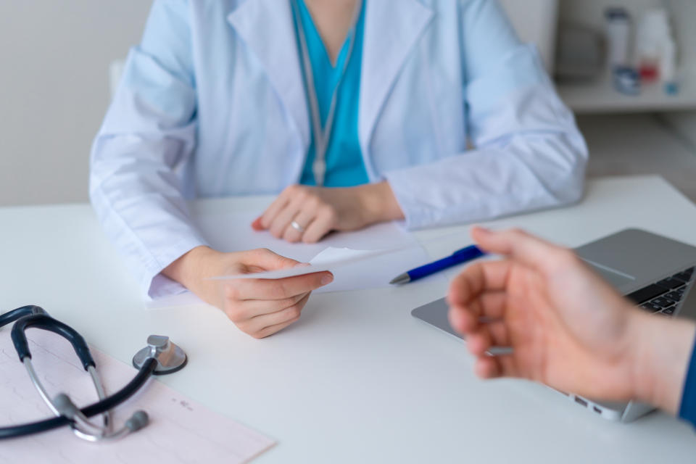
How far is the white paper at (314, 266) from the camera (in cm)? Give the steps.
Edges: (214, 278), (402, 248)
Physical size across the view ~ 16.7 cm
Apparent size = sqrt((402 - 214)**2 + (278 - 248)**2) = 190 px
Focal length ~ 680 px
Depth = focal length * physical size / apparent size = 680 * 16.7 / 190 = 59.8 cm
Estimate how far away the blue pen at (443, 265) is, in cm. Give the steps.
Edges: (390, 283), (480, 249)
Physical size across the view ~ 11.3 cm
Apparent size = sqrt((480 - 390)**2 + (283 - 249)**2) = 96 px
Depth = focal length * physical size / apparent size = 680 * 11.3 / 96 = 80.0 cm
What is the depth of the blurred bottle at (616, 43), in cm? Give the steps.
Edges: (617, 6), (621, 67)
Physical size across the view ~ 20.0 cm
Apparent size = sqrt((621 - 617)**2 + (67 - 6)**2) = 61 px
Depth = focal length * physical size / apparent size = 680 * 20.0 / 61 = 223.0 cm
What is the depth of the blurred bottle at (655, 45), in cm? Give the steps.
Edges: (664, 8), (664, 89)
Physical size across the view ~ 26.1 cm
Apparent size = 89 - 8 = 81 px
Depth = focal length * physical size / apparent size = 680 * 26.1 / 81 = 219.1 cm
